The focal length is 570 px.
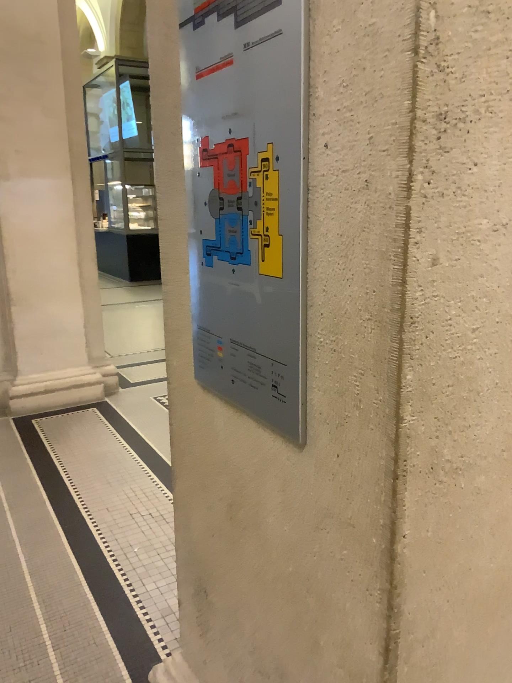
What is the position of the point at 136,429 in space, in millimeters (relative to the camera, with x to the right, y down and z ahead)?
(-838, 673, 4008)

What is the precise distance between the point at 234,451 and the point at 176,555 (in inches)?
24.6

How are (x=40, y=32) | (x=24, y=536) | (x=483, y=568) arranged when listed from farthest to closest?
1. (x=40, y=32)
2. (x=24, y=536)
3. (x=483, y=568)

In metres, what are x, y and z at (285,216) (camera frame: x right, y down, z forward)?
(0.05, -0.18, 0.89)

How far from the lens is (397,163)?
2.25 feet

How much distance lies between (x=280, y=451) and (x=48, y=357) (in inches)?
149

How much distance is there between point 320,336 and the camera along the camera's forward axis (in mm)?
869

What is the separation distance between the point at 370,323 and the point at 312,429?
9.5 inches

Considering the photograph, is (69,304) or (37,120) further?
(69,304)

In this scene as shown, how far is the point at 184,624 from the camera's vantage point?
1629mm

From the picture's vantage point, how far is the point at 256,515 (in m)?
1.14

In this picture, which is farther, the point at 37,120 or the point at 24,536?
the point at 37,120

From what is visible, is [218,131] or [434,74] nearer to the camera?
[434,74]

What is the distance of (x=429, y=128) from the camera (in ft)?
2.22

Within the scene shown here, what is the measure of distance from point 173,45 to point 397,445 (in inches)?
37.1

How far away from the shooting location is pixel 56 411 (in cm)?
440

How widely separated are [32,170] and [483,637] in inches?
162

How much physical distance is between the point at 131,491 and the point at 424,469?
2.63m

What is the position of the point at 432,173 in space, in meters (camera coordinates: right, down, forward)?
(0.22, -0.20, 0.69)

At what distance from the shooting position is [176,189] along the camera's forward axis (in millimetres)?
1299

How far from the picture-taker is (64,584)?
2.39m

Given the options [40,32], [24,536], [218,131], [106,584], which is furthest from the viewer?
[40,32]

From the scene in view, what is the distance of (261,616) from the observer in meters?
1.18
